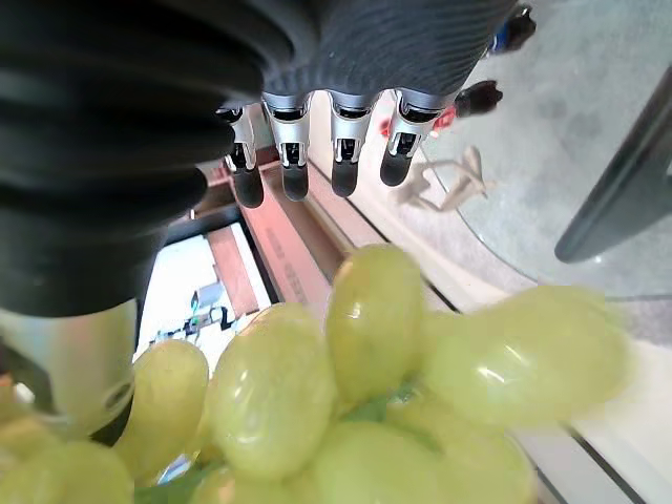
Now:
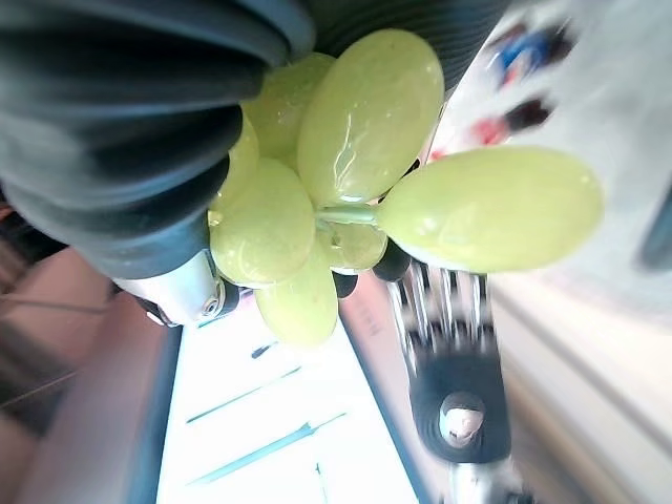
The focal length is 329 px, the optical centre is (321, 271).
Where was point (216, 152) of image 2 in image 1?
on the gripper
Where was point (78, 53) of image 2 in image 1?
on the gripper
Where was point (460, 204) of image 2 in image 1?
moved
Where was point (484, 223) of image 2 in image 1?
moved
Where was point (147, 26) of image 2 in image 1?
on the gripper
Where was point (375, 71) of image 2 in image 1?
moved
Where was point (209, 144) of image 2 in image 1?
on the gripper
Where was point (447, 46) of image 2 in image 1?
on the gripper
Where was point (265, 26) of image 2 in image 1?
on the gripper
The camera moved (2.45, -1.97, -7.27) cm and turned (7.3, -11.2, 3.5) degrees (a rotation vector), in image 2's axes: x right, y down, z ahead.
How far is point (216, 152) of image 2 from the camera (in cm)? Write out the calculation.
Match in image 1: it moves with the camera, so can't triangulate
Depth: about 5.7 cm
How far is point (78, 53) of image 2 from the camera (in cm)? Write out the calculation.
Match in image 1: it moves with the camera, so can't triangulate
Depth: about 3.3 cm
